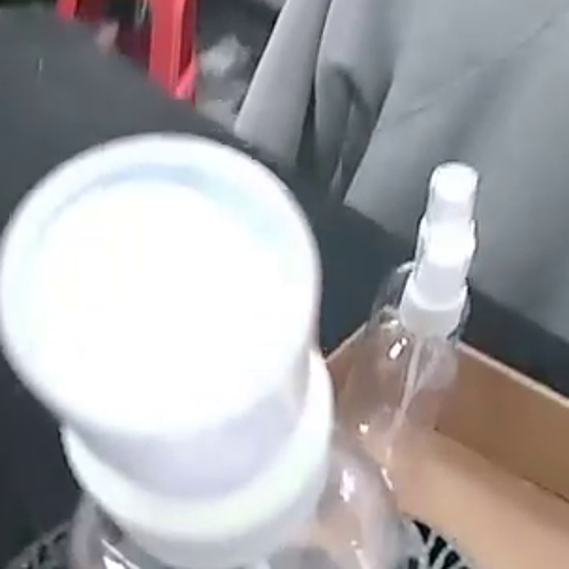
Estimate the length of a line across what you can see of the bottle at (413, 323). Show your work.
Real span ≈ 3.6 cm
Edges: (374, 309), (457, 339)
Span in pixels = sqrt((457 - 374)^2 + (339 - 309)^2) = 88 px
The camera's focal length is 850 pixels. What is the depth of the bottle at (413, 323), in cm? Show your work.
Depth = focal length * real span / span in pixels = 850 * 3.6 / 88 = 34.8 cm
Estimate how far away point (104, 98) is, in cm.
57.2
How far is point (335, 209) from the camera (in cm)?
53.3
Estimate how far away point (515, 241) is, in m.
0.74
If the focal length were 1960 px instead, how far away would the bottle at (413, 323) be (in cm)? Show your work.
Depth = focal length * real span / span in pixels = 1960 * 3.6 / 88 = 80.2 cm
